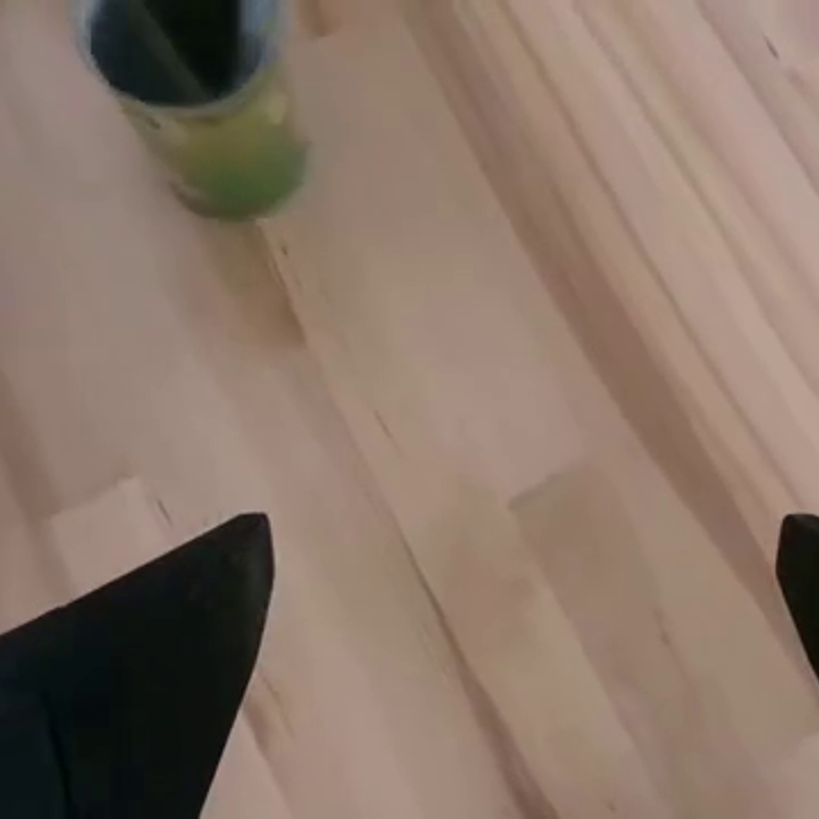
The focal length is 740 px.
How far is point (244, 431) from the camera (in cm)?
32.7
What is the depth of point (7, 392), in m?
0.324
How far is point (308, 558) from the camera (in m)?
0.319
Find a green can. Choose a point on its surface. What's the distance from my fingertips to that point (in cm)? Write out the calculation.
Where the fingertips would meet: at (538, 541), depth: about 10.9 cm
Green can: at (183, 55), depth: about 24.7 cm
Ahead = object depth - fingertip depth = 24.7 - 10.9 = 13.8 cm
Right of the fingertips: about -10.6 cm
Down from the fingertips: about -13.9 cm
Straight-line distance = sqrt(ahead^2 + right^2 + down^2) = sqrt(13.8^2 + (-10.6)^2 + (-13.9)^2) = 22.3 cm
